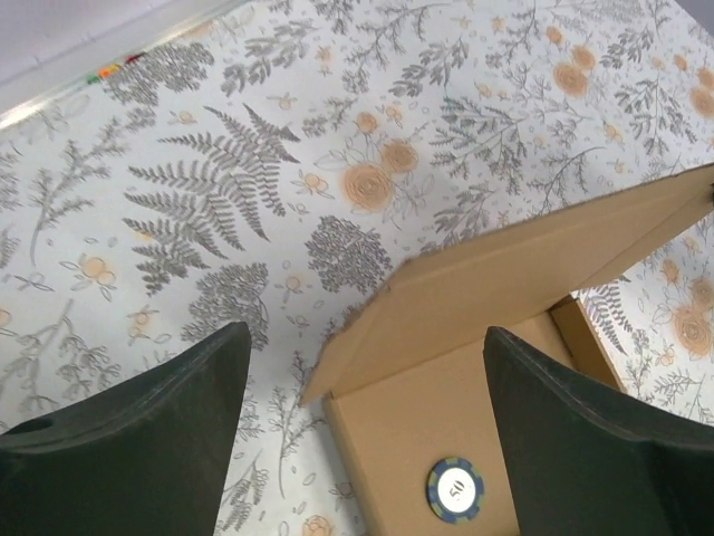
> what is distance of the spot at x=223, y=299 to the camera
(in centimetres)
31.3 centimetres
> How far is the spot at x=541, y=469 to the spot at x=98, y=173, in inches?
12.6 inches
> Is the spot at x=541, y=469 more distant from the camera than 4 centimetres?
yes
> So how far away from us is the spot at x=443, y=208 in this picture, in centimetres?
38.2 centimetres
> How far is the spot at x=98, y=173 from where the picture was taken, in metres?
0.319 metres
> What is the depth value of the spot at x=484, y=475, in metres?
0.318 metres
